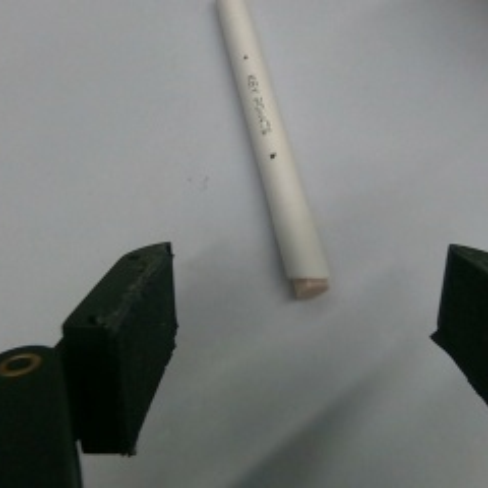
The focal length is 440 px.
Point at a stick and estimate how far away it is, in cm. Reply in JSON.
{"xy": [271, 143], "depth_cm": 15.2}
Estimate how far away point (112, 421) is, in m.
0.07
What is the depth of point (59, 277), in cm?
14.3
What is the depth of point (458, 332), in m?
0.09
